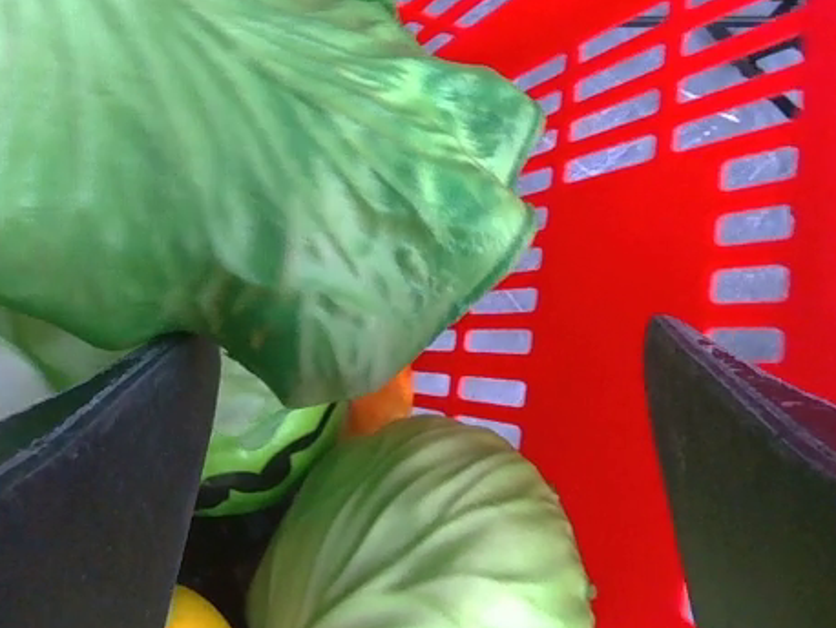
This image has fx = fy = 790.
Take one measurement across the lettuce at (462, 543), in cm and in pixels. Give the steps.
Real size ≈ 7.8 cm
Endpoints: (272, 543), (574, 543)
Size in the image = 574 - 272 = 302 px
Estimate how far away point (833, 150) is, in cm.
18.9
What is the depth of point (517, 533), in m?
0.188
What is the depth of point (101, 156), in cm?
11.7
